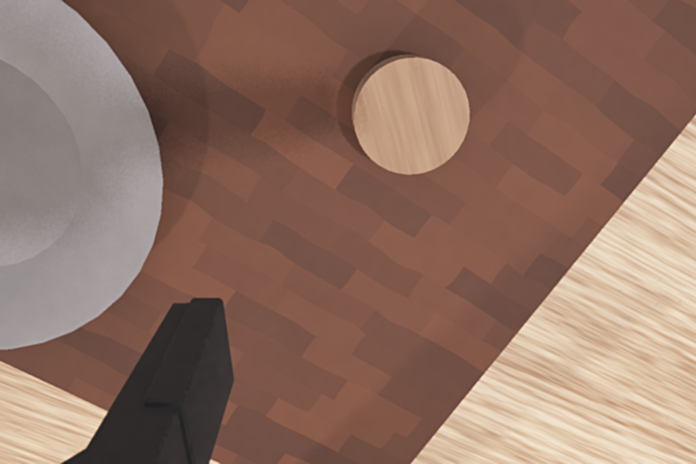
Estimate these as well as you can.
| required lateral move for the plate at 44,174 | left |
| distance camera to the plate | 0.32 m |
| end effector lateral offset to the surface at 6,276 | 0.22 m to the left |
| closest to fingertips between the surface at 439,298 and the cylinder | the cylinder |
| the surface at 6,276 camera range | 0.33 m |
